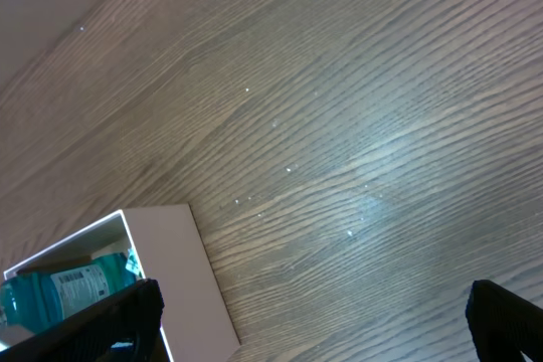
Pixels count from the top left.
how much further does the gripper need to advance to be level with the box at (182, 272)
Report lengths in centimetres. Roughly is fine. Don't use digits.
Twenty-one centimetres

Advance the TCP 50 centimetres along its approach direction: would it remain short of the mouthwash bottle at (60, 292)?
No

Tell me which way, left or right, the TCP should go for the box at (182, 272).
Left

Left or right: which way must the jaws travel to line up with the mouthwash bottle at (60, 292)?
Left

